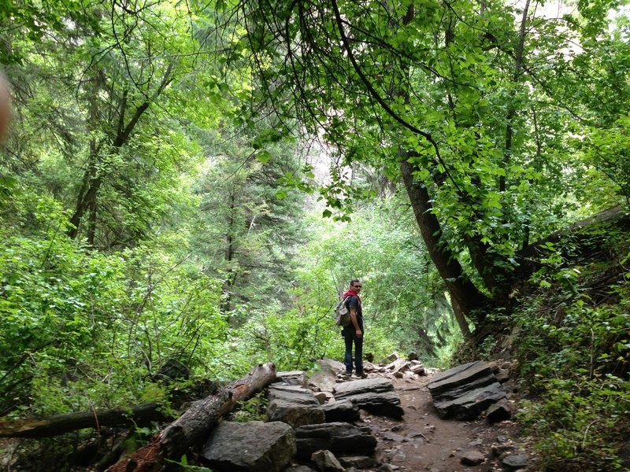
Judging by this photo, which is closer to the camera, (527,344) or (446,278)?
(527,344)

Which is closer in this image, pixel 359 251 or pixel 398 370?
pixel 398 370

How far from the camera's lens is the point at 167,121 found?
48.8 feet

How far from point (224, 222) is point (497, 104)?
1329 centimetres

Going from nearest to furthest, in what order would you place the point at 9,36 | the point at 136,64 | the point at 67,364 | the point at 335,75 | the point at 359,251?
1. the point at 335,75
2. the point at 67,364
3. the point at 9,36
4. the point at 136,64
5. the point at 359,251

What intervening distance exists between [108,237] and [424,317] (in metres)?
12.8

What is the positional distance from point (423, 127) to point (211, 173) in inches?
595

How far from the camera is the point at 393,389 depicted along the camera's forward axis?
24.1ft

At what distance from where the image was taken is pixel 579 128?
7.93 meters

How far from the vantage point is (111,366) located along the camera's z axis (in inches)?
226

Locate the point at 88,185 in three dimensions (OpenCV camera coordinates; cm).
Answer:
(-703, -158, 1323)

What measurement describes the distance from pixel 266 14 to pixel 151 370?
4.78 m

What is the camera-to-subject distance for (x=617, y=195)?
24.5 feet

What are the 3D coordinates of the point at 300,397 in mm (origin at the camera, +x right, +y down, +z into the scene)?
(-210, 2333, 6145)

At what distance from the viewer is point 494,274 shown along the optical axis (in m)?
9.49

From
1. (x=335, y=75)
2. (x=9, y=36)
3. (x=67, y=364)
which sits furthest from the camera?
(x=9, y=36)

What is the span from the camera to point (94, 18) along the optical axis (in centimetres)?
590

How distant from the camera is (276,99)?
489 centimetres

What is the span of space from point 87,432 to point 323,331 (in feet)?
17.1

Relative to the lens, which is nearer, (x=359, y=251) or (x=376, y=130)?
(x=376, y=130)

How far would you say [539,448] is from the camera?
13.4ft

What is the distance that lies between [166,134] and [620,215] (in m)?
13.2

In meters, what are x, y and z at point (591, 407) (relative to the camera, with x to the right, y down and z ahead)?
(2.73, 1.69, 4.21)
